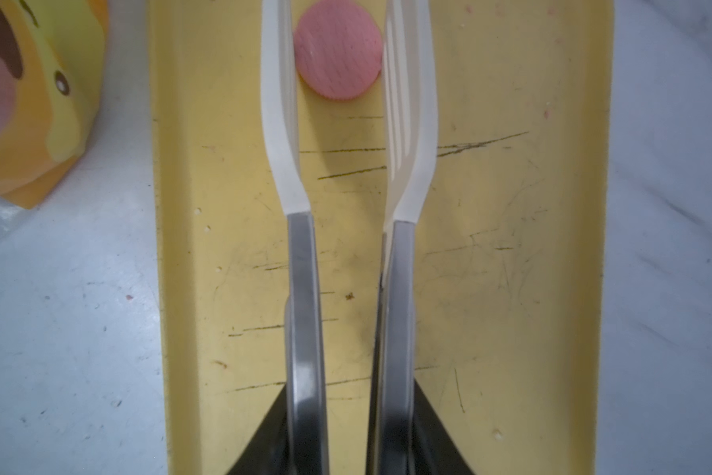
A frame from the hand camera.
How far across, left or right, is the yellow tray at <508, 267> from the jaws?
right 8.6 centimetres
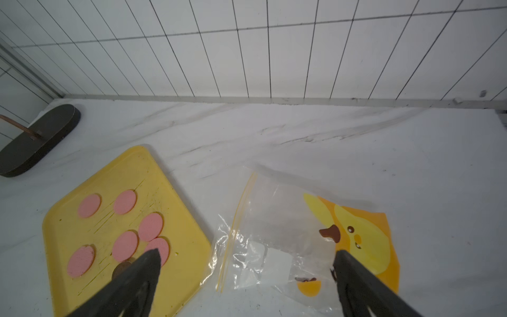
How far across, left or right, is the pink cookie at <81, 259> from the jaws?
left 27.2 centimetres
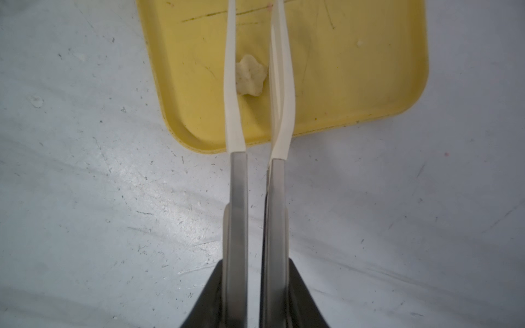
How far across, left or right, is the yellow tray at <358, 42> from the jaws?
right 8.6 centimetres
